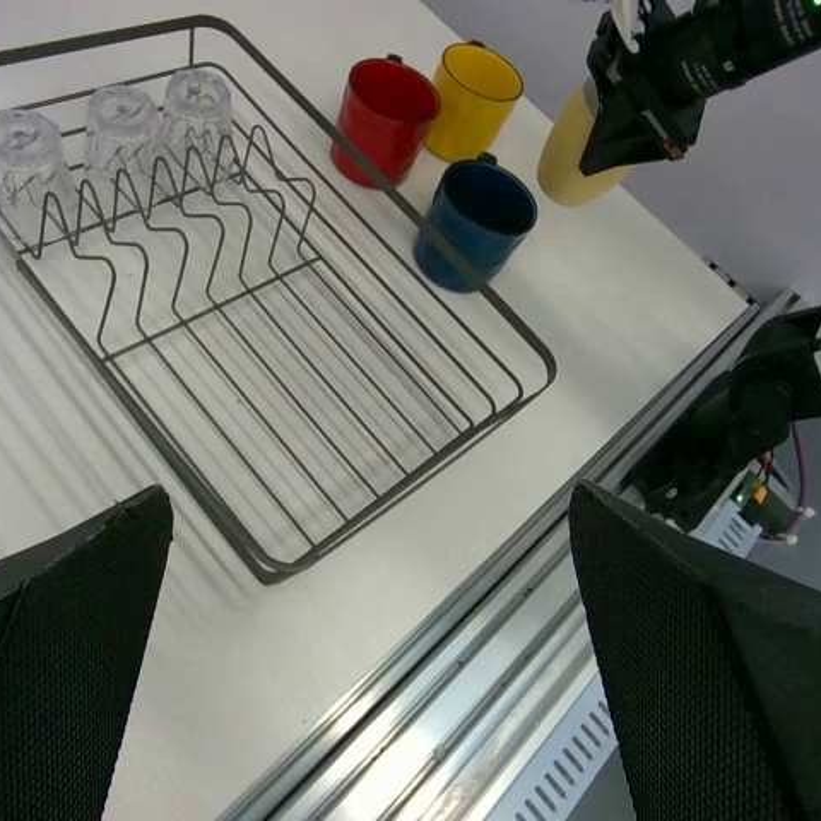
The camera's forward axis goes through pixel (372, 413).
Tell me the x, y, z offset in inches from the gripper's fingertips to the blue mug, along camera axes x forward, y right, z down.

(15.7, 3.6, -6.6)

